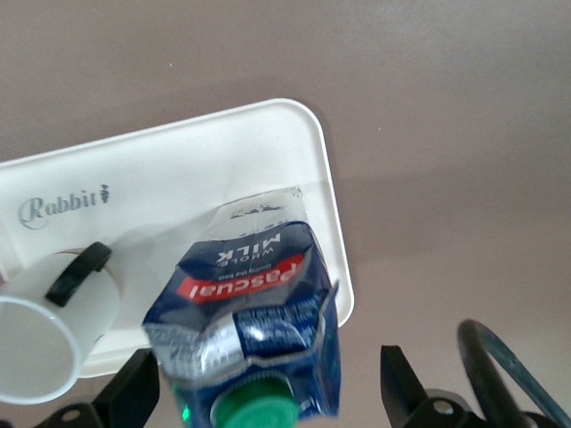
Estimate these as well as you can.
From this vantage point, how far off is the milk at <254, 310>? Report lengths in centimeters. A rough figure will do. approximately 13 cm
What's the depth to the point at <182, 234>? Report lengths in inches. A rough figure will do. approximately 13 in
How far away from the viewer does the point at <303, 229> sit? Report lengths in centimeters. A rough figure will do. approximately 21 cm
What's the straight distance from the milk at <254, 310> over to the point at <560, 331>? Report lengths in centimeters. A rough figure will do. approximately 39 cm
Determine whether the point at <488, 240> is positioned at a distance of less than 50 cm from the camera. yes
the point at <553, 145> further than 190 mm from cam yes
